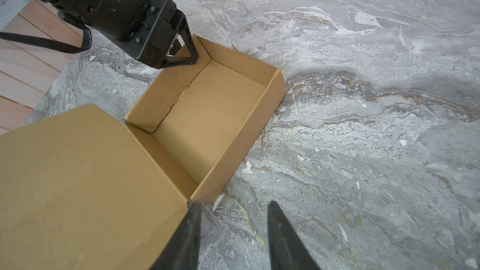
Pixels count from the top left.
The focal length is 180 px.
(1) the paper box at <216, 113> less than 8 centimetres from the end effector fingertips
Solution: nope
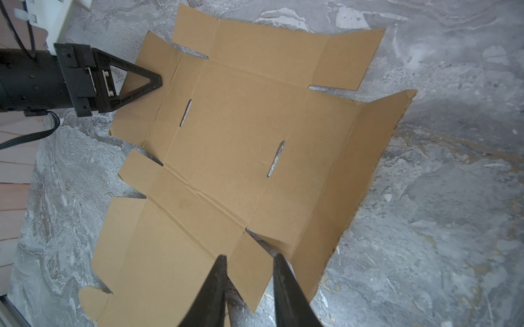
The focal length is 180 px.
(2) the sheet at <235, 114> less than 9 centimetres from the end effector fingertips
Solution: nope
